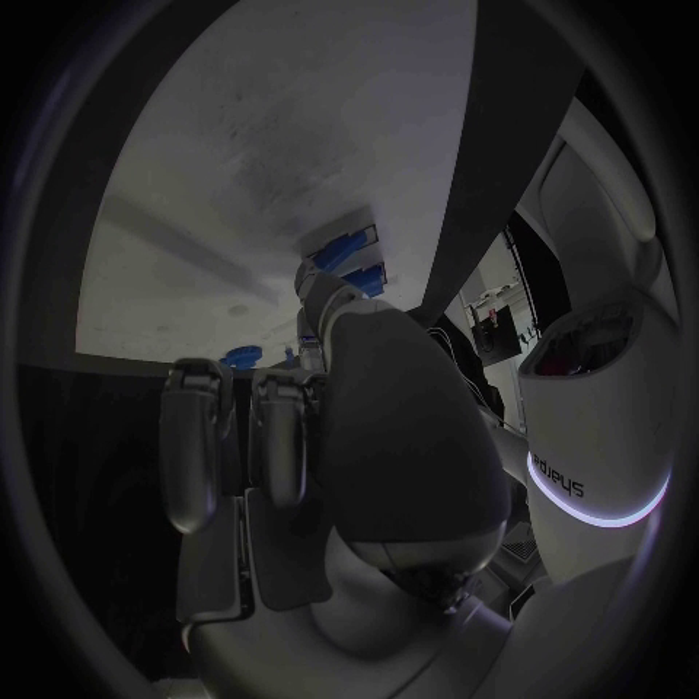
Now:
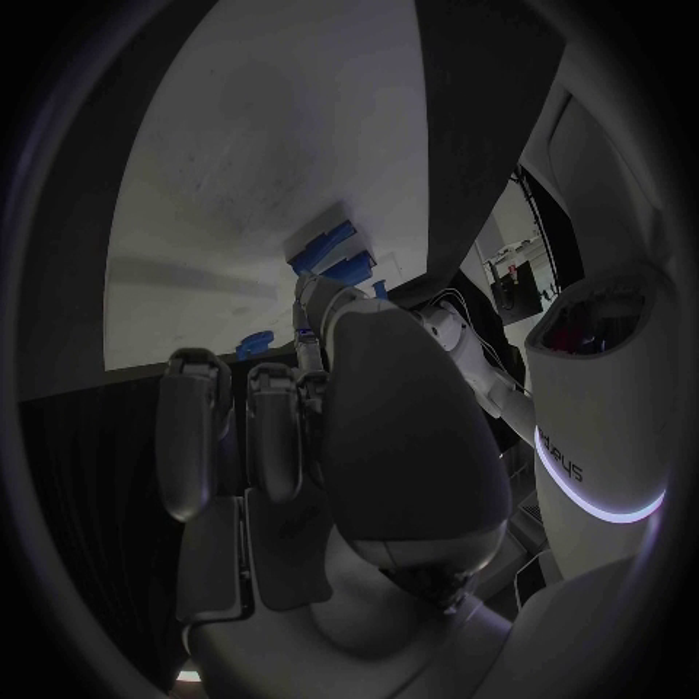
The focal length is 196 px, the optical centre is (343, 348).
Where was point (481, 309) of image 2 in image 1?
[462, 350]
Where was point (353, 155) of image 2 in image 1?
[391, 158]
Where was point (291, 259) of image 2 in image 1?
[309, 257]
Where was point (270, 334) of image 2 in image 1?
[258, 350]
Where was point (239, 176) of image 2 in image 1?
[281, 141]
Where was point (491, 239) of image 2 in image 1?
[473, 284]
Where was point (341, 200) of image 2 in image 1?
[368, 203]
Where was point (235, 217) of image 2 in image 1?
[261, 189]
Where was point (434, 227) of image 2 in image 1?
[439, 256]
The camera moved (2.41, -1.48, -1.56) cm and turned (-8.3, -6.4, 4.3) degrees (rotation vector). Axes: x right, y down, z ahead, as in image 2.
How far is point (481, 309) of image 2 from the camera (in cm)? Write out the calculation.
In image 1: (462, 350)
Lens distortion: too large to triangulate
Depth: about 132.0 cm
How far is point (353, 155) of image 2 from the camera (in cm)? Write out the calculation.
In image 1: (391, 158)
Lens distortion: too large to triangulate
Depth: about 9.0 cm
